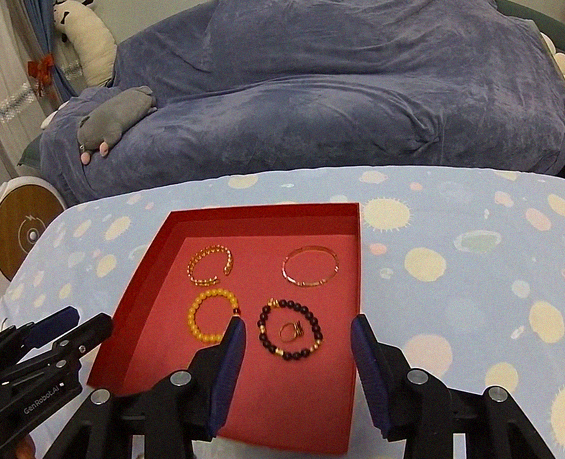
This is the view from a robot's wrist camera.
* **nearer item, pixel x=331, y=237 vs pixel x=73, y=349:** Pixel x=73, y=349.
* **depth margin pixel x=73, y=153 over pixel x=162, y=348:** 27.9 in.
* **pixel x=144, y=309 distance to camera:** 11.5 in.
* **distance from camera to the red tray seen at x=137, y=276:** 11.3 in.
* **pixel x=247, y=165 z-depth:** 34.7 in.
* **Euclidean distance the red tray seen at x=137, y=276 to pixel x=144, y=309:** 1.6 in.
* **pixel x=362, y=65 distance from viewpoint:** 37.8 in.
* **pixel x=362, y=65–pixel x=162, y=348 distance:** 44.9 in.
